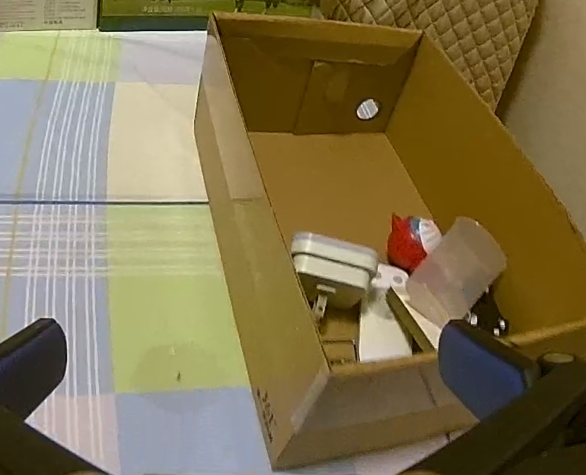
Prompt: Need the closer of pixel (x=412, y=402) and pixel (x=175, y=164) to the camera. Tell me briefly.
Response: Should be pixel (x=412, y=402).

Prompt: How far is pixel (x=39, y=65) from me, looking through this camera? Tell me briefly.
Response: Estimated at 554 mm.

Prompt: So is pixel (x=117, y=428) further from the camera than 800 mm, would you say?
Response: no

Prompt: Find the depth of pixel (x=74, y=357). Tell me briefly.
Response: Its depth is about 355 mm.

